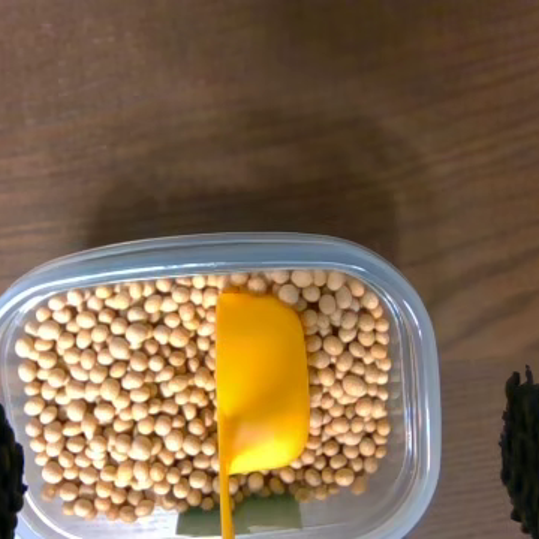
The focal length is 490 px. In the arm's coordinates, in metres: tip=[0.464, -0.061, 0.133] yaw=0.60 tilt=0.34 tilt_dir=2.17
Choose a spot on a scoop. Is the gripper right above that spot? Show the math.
Scoop: at (261, 349)
Spot straight below the gripper: (246, 352)
Gap right in the picture ≈ 0.005 m
Gap up in the picture ≈ 0.000 m
Picture right, in the arm's axes = (cos(yaw), sin(yaw)) = (cos(0.60), sin(0.60)) = (0.825, 0.565)
Picture up, in the arm's axes = (-sin(yaw), cos(yaw)) = (-0.565, 0.825)
Move = gap right × picture right + gap up × picture up = 0.005 × (0.825, 0.565) + 0.000 × (-0.565, 0.825) = (0.004, 0.003) m
Goal = tip + move = (0.464, -0.061) + (0.004, 0.003) = (0.468, -0.058) m
Length of the move = √(0.004² + 0.003²) = 0.005 m
Lined up (within 0.02 m)? 0.005 < 0.02, so yes
